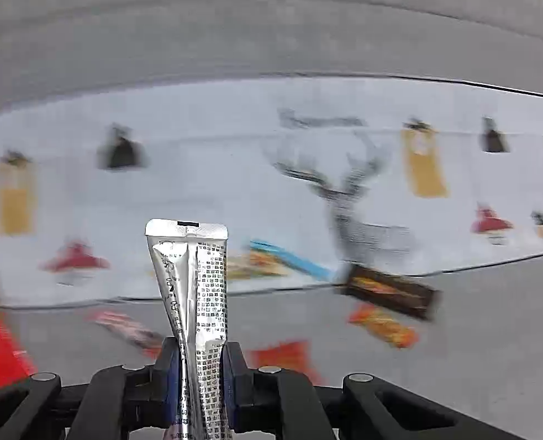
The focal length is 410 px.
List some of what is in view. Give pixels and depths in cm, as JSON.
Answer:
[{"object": "silver snack stick pack", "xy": [195, 291], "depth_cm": 15.4}]

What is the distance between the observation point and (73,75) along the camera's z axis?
1.695 ft

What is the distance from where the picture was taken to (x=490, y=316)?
0.448 meters

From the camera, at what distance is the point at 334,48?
59.2 cm

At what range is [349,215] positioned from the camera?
21.90 inches

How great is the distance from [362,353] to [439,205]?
0.290 metres

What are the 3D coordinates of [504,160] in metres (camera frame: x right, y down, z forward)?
(0.411, -0.109, 0.636)

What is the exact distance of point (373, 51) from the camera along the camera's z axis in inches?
23.77

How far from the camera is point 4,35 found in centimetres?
48.3

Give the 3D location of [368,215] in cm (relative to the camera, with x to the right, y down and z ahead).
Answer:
(13.5, -0.8, 56.0)

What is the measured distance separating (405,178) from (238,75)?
11.13 inches

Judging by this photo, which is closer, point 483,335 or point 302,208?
point 483,335

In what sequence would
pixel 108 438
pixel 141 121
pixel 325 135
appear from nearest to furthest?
pixel 108 438 → pixel 141 121 → pixel 325 135

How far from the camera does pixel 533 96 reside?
2.188 feet

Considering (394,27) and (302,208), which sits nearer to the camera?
(302,208)

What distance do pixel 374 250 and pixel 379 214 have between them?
5.9 cm

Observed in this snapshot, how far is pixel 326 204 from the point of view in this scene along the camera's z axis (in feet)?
1.831

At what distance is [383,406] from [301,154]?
0.516m
